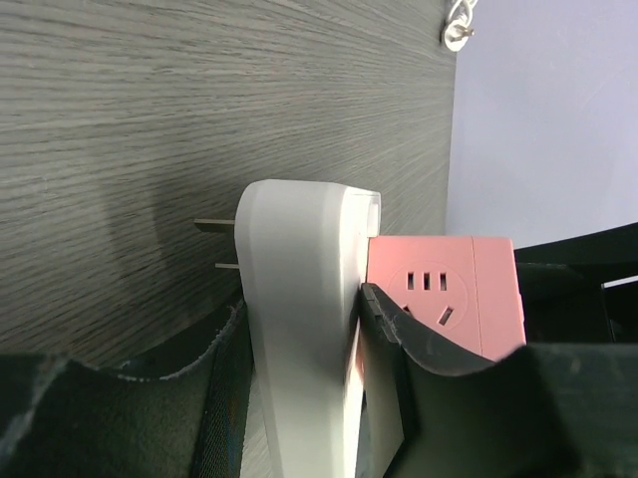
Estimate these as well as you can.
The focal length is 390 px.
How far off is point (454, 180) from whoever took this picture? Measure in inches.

Around 26.3 in.

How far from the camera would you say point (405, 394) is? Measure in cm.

Around 6.7 cm.

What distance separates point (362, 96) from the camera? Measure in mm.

Around 262 mm.

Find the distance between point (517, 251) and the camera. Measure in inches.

Around 7.6 in.

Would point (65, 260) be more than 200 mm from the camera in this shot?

No.

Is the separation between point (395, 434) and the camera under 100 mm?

Yes.

